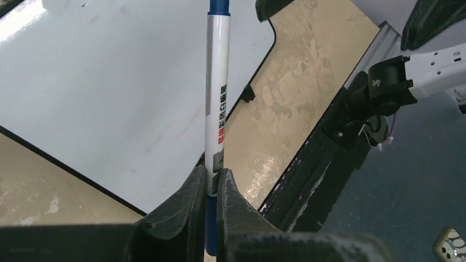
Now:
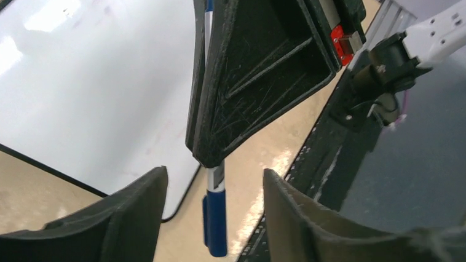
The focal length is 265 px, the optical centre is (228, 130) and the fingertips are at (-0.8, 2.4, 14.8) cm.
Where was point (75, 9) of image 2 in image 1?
[93, 5]
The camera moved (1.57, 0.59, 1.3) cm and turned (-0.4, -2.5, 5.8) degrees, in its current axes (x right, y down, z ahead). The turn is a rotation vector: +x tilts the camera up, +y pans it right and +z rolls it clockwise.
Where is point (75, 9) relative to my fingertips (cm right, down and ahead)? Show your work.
In image 1: (93, 5)
Lens distortion: small
With the camera's turn undone = (93, 5) rotated by (0.4, 2.5, -5.8) degrees = (95, 19)
Disparity in x = 95 − 75 = 20 px
Pixels from centre = 95 − 228 = -133 px
Depth = (focal length × move right − pixels from centre × move ahead) ÷ disparity = (265 × 1.57 − (-133) × 1.3) ÷ 20 = (416.05 − (-172.9)) ÷ 20 = 588.95 ÷ 20 = 29.4 cm
Right of the camera ≈ -17.2 cm
Down from the camera ≈ -13.6 cm
Offset = (right, down, depth) − fingertips = (-17.2, -13.6, 29.4) − (-0.8, 2.4, 14.8) = (-16.4, -16.0, 14.6) cm
Would the fingertips close on that exact spot? no
